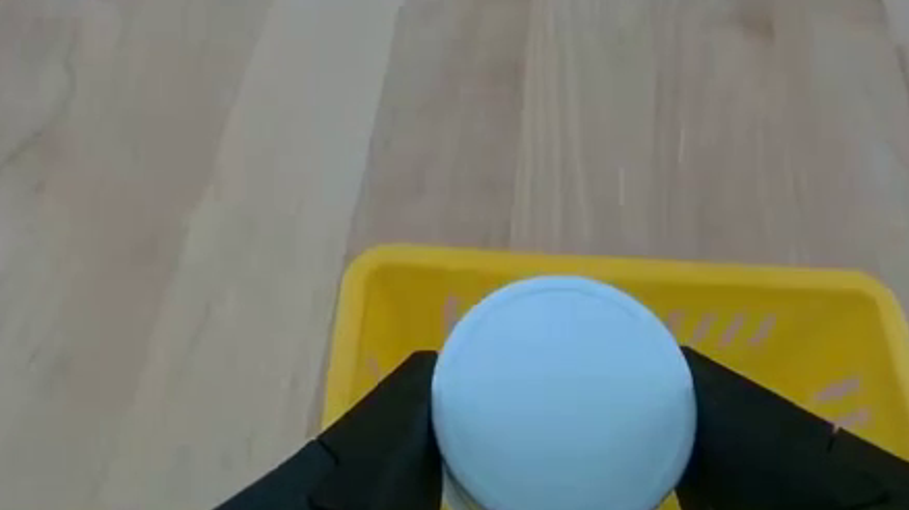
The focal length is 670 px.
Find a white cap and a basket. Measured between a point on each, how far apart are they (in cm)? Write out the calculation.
White cap: pixel (563, 388), depth ≈ 8.6 cm
Basket: pixel (802, 328), depth ≈ 14.7 cm
Difference across the image ≈ 6.0 cm
Depth difference = 14.7 - 8.6 = 6.1 cm
Total distance = sqrt(difference across the image^2 + depth difference^2) = sqrt(6.0^2 + 6.1^2) = 8.6 cm
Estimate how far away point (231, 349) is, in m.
0.182
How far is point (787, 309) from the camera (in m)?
0.143
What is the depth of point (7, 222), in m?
0.195
